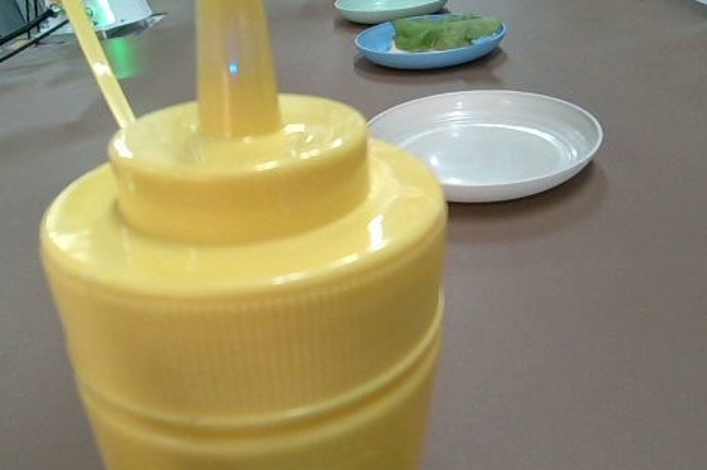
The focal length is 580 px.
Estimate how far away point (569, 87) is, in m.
0.613
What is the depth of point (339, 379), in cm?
7.5
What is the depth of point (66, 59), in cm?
98.6
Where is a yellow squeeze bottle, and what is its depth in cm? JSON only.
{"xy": [241, 268], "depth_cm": 6.8}
